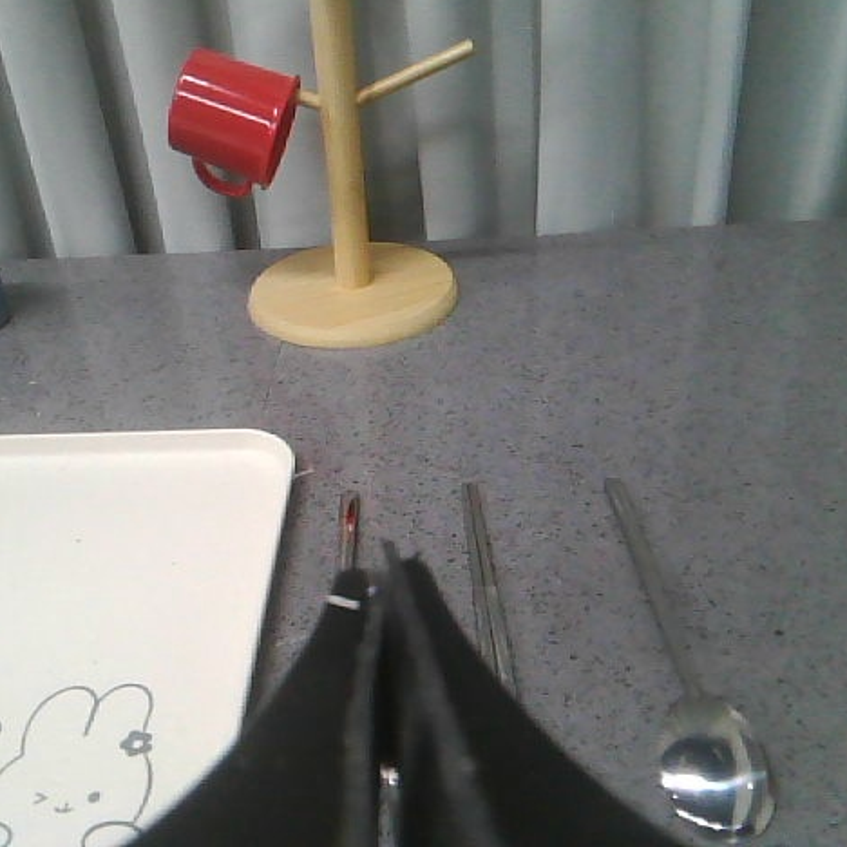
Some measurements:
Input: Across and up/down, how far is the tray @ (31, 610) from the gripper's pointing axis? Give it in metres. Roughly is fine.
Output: Shift 0.15 metres left and 0.16 metres down.
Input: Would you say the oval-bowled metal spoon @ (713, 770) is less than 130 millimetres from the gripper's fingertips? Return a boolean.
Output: false
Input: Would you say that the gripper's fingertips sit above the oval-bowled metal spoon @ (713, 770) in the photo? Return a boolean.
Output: True.
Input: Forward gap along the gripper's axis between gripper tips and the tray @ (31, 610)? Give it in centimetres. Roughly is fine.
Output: Roughly 24 centimetres.
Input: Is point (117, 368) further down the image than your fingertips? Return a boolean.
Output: False.
